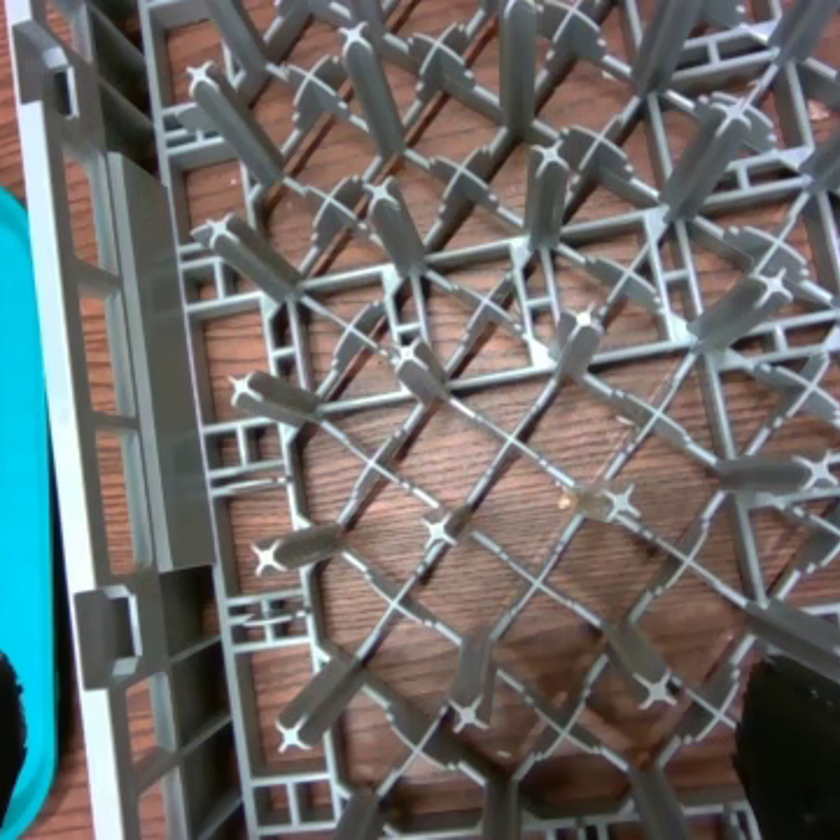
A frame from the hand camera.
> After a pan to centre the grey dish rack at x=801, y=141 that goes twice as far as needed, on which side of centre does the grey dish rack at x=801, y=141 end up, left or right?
left
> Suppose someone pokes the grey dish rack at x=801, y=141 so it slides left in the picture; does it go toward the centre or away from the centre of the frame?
toward the centre
